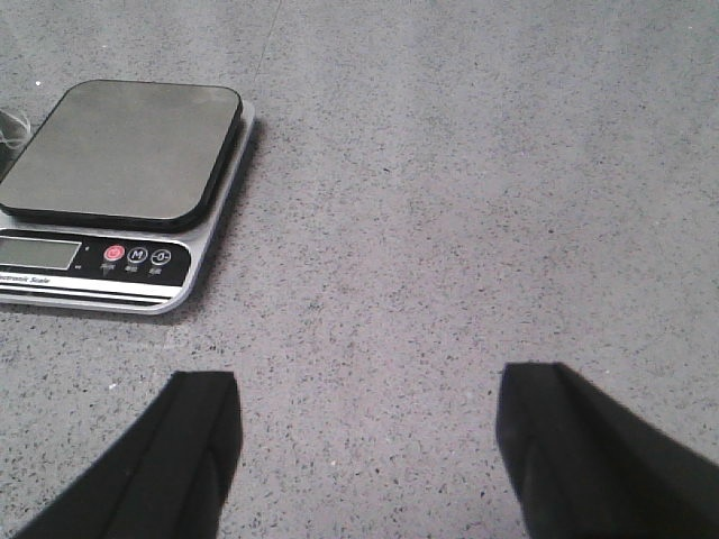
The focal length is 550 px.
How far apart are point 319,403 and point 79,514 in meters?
0.24

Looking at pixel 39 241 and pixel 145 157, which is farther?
pixel 145 157

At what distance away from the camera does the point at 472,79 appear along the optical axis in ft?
1.63

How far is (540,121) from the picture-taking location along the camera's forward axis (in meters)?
0.46

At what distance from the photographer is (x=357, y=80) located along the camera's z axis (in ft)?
1.63

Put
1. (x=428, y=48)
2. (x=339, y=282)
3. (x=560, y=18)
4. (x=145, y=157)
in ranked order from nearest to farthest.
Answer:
(x=339, y=282)
(x=145, y=157)
(x=428, y=48)
(x=560, y=18)

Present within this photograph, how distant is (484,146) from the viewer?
0.44m

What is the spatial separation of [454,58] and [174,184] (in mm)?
299

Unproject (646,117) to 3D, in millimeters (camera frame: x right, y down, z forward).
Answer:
(240, -115, 461)

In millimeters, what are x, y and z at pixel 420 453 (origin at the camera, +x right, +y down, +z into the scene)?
(33, 100, 282)

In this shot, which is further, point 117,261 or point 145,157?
point 145,157

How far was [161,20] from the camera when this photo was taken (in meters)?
0.57

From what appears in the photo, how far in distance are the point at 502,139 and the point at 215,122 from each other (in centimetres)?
22.3

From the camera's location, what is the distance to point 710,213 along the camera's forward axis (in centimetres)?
38.9

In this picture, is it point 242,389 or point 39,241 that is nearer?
point 242,389

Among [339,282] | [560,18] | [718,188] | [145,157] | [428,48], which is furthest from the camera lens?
[560,18]

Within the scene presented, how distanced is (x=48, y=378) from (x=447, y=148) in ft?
1.03

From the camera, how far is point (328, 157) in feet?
1.41

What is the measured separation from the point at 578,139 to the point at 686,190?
0.09m

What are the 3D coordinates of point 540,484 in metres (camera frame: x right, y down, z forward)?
(0.029, 0.036, 0.087)

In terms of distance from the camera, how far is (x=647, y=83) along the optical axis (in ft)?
1.61

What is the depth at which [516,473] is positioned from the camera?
0.325ft

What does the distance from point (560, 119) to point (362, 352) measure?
27.4 cm
